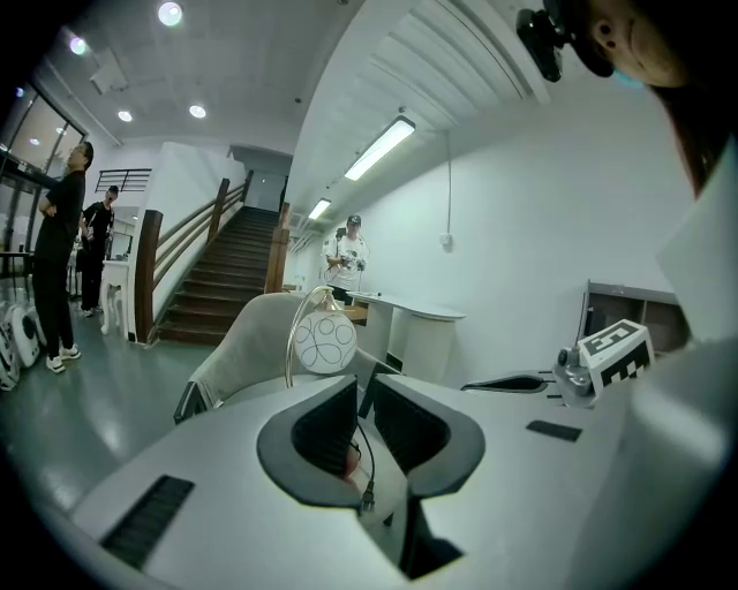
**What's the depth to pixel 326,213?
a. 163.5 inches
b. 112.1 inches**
a. 163.5 inches

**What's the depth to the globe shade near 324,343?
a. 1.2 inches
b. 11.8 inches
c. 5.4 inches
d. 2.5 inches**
b. 11.8 inches

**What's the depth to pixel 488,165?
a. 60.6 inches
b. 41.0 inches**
b. 41.0 inches

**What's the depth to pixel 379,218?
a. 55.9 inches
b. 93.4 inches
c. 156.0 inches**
b. 93.4 inches

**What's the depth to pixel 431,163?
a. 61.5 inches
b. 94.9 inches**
a. 61.5 inches

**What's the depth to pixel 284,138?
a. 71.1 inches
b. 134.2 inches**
b. 134.2 inches

